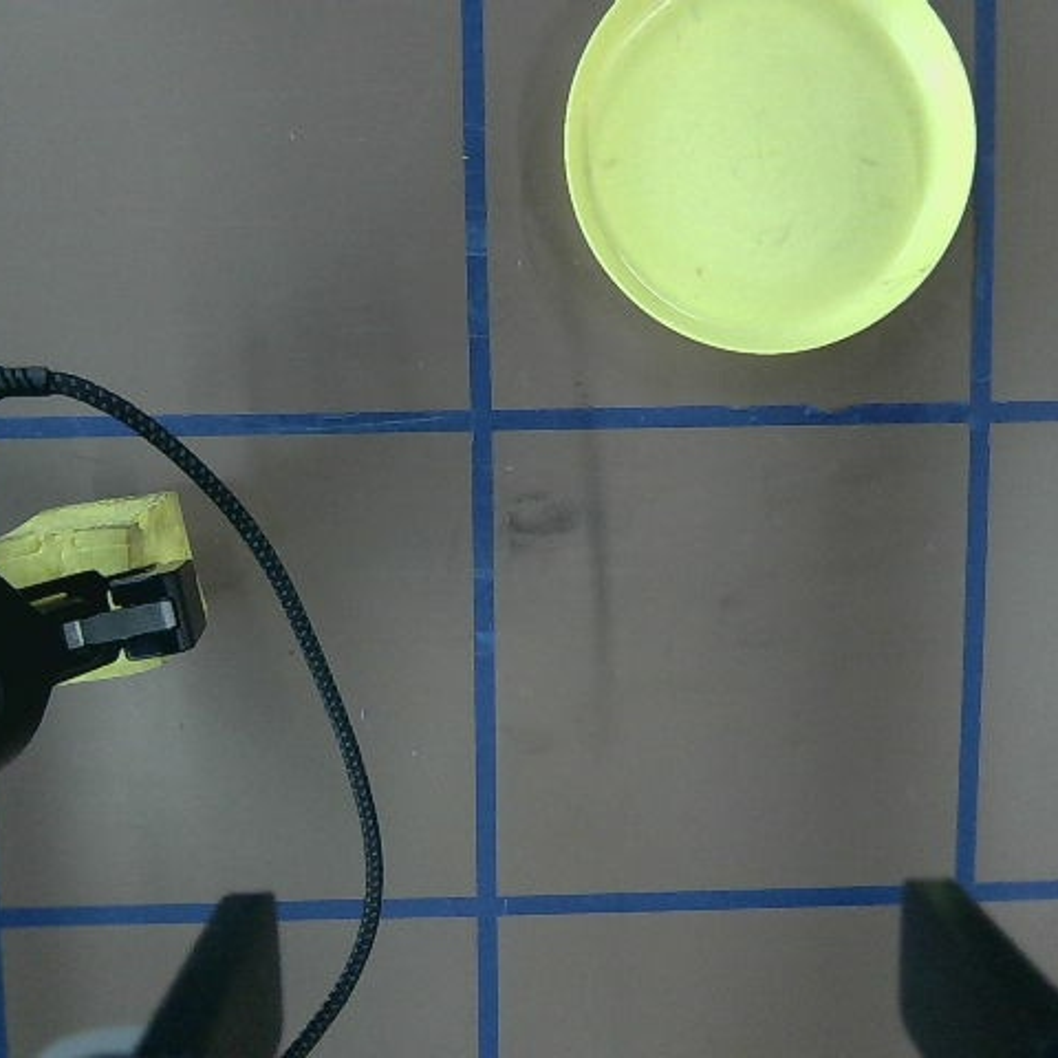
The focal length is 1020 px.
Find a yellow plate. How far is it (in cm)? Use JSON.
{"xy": [772, 153], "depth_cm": 47.0}
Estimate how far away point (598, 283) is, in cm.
47.7
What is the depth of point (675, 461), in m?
0.49
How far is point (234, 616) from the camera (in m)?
0.49
